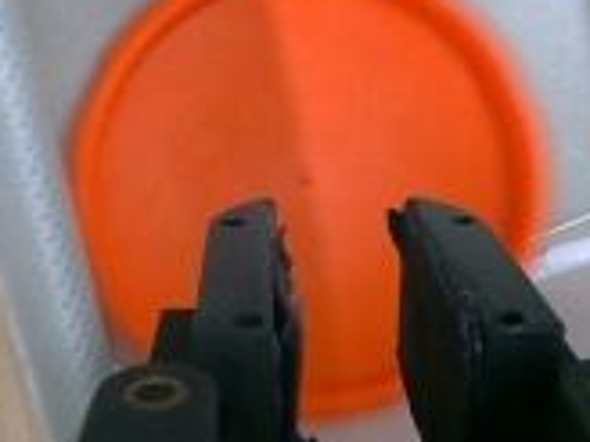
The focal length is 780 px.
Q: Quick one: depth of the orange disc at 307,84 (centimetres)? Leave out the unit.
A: 27.0
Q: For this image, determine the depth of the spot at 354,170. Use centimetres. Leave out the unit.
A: 27.9
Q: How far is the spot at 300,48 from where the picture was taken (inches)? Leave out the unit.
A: 10.5
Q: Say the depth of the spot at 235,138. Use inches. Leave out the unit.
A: 10.5
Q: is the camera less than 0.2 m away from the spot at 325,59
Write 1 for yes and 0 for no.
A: 0
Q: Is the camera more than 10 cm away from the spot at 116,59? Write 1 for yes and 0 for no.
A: 1
